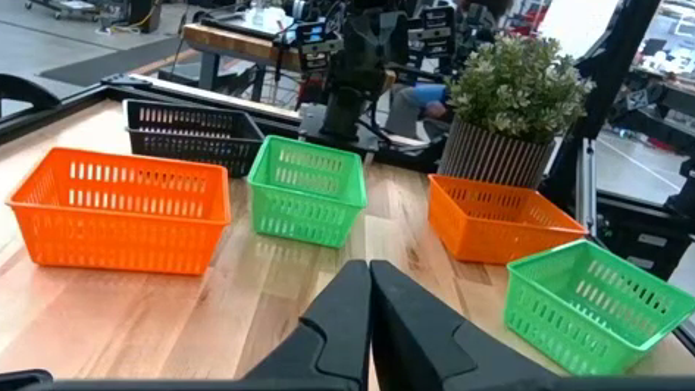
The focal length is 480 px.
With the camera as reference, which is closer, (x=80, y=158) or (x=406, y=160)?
(x=80, y=158)

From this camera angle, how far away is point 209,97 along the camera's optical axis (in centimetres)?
81.1

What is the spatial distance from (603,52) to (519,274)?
45.1cm

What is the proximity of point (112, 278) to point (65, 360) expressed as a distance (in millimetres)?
86

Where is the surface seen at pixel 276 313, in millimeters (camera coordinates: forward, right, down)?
(367, -55, 92)

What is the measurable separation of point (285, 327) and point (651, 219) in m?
0.700

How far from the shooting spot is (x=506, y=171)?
23.79 inches

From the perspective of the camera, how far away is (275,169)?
570 mm

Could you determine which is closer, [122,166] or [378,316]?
[378,316]

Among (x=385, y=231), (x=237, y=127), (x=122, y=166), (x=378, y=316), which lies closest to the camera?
(x=378, y=316)

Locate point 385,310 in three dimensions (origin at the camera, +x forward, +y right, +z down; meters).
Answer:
(0.083, 0.007, 0.020)

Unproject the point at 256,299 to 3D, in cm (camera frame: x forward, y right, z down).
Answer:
(37.7, -7.3, 8.3)

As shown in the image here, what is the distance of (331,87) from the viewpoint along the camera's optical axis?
729 mm

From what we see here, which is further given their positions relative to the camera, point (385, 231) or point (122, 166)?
point (385, 231)

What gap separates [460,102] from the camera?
60.7 centimetres

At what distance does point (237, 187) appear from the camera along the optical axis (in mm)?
554

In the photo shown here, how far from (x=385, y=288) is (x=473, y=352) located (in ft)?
0.084

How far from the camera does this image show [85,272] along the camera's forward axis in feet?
1.160

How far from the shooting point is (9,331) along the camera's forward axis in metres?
0.287

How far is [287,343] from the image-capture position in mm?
66

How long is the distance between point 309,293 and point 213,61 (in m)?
1.737

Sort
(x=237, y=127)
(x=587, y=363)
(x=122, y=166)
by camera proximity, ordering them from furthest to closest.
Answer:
1. (x=237, y=127)
2. (x=122, y=166)
3. (x=587, y=363)

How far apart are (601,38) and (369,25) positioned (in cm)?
34.8
